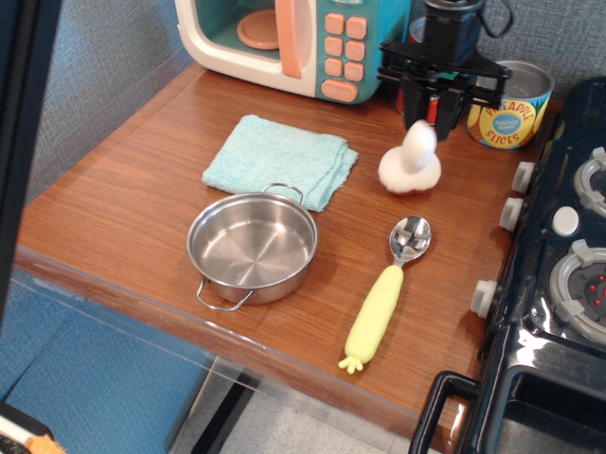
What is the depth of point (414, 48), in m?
0.444
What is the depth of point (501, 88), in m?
0.419
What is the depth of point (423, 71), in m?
0.454
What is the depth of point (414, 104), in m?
0.454
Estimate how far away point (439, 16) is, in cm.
40.3
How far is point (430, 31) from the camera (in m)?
0.413
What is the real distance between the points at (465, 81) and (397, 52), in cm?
5.7
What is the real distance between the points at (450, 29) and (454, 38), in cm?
0.7
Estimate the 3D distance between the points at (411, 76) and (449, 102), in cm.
3.6
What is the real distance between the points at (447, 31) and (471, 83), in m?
0.044
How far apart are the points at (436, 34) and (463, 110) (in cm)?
6.0
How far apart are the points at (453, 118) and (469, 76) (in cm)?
3.3
